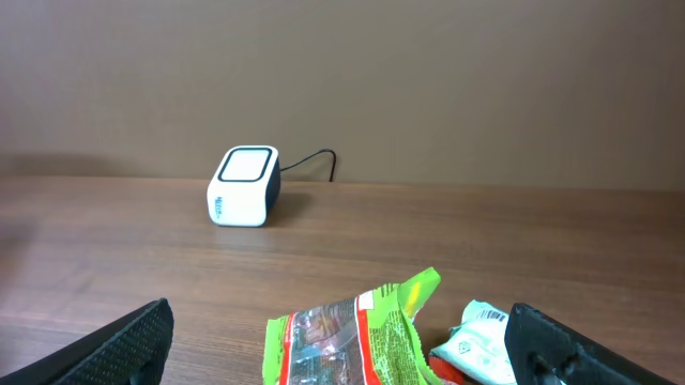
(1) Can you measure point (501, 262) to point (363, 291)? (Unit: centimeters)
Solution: About 17.0 centimeters
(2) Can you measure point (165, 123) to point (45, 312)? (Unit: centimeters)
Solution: About 39.0 centimeters
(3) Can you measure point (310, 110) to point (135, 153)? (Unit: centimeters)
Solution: About 38.7 centimeters
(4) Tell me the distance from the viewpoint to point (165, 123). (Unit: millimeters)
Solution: About 658 millimeters
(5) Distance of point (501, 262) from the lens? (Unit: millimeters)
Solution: About 408 millimeters
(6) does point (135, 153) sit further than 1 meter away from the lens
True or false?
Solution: False
